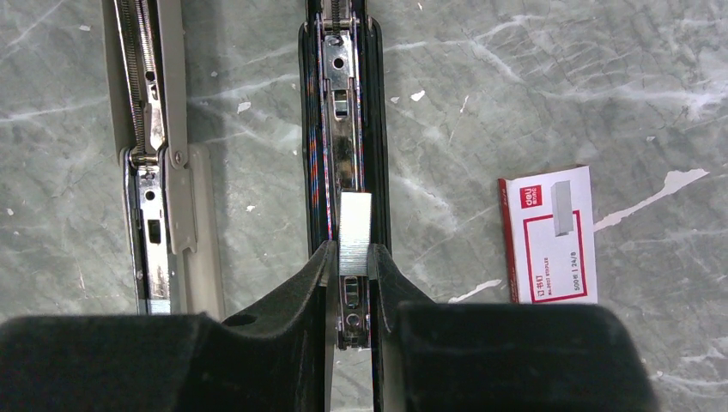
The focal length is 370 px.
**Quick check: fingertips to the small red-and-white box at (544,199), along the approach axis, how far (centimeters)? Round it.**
3 cm

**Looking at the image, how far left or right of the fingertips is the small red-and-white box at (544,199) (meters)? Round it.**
right by 0.09 m

